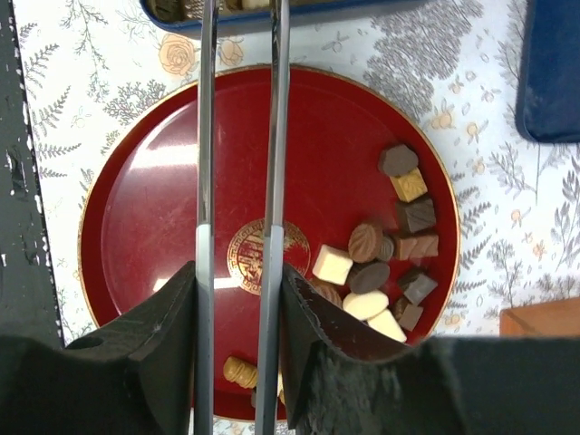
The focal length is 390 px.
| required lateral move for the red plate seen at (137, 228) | Left |
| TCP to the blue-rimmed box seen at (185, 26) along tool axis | 161 mm |
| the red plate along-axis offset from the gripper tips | 121 mm |
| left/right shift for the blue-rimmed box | 33 mm to the left |
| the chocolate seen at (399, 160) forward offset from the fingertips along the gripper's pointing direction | 146 mm |
